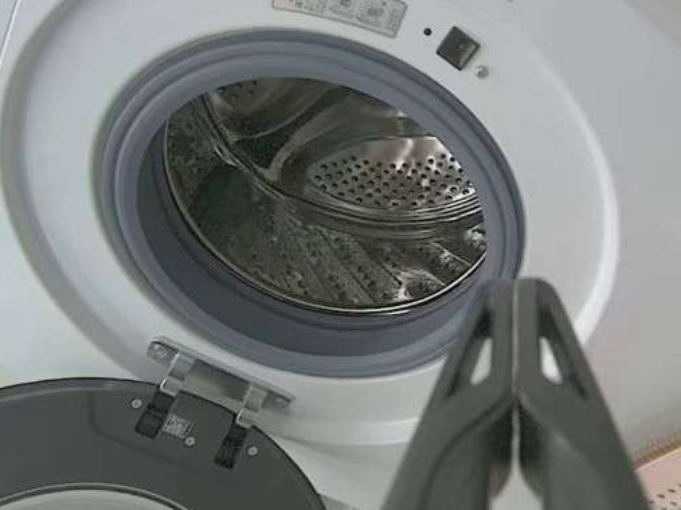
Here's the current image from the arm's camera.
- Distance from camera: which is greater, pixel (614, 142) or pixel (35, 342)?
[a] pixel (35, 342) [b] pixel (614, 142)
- a
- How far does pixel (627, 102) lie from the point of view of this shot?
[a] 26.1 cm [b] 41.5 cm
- b
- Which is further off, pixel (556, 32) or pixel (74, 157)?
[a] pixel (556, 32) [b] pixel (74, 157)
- b
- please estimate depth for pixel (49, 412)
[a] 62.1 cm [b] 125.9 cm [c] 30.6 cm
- a
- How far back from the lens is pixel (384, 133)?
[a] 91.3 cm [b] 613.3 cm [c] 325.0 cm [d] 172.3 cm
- a
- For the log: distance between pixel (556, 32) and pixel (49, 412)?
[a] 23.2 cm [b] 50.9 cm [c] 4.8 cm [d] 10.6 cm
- b
